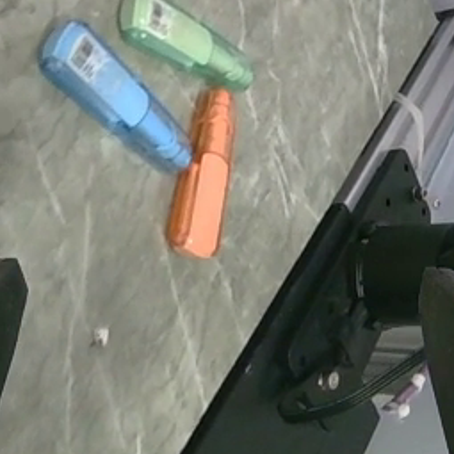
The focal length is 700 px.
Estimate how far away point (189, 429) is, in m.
0.33
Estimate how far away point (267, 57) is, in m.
0.40
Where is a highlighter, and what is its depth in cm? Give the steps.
Location: (203, 184)
Edges: (190, 255), (216, 90)
Span in pixels = √((216 − 190)² + (255 − 90)²) = 167 px
True span ≈ 8.4 cm
Depth = focal length × true span ÷ span in pixels = 700 × 8.4 ÷ 167 = 35.2 cm
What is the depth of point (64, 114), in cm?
28.3
